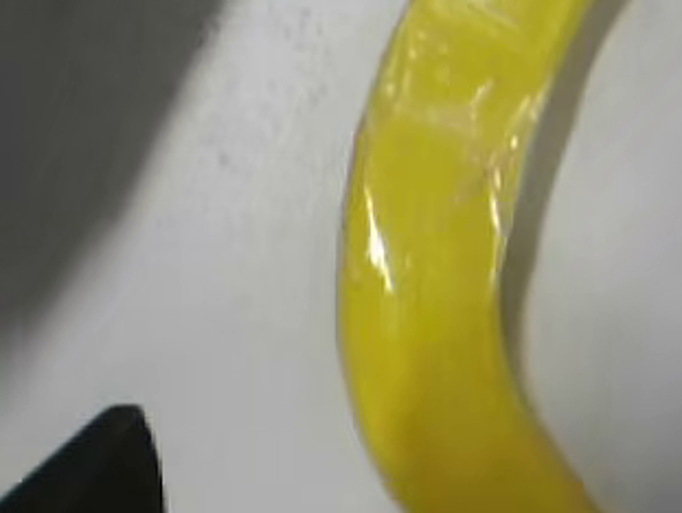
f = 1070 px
Report the point-to-point distance between the spot at [444, 266] and the point at [669, 172]. Roughly is fine. ~2 inches.
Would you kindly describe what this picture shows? A blurry close-up shows a glossy, curved yellow object on a pale surface, with a dark tip at the lower left and a dark grey area at the upper left.
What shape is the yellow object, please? A curved, arc-like band
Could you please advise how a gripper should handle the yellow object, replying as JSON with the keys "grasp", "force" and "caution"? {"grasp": "close the jaws across the narrow width of the band", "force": "gentle at first, increasing only if it slips", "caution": "the shiny surface may be slippery"}
Which one is closer up, the spot at [444, 266] or the point at [38, 14]? The spot at [444, 266].
Need depth of the point at [422, 367] from the camera. Roughly is fine. ~8 inches.
